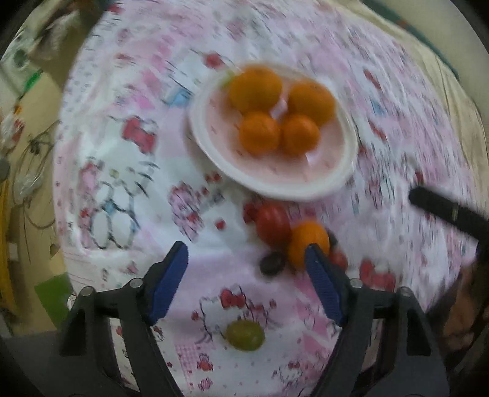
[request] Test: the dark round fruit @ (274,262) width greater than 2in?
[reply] no
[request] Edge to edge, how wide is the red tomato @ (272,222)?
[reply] 1.2in
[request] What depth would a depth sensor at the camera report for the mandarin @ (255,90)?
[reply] 6.7in
